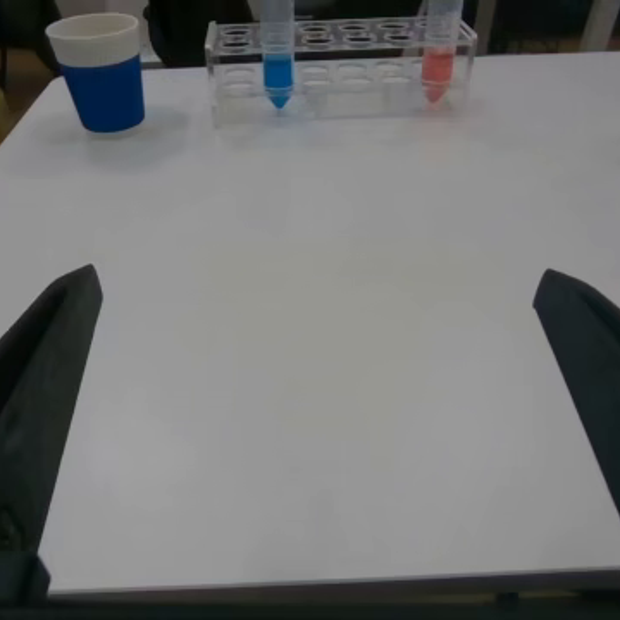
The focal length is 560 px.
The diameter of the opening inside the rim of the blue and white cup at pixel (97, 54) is 6.7cm.
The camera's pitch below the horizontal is 43 deg.
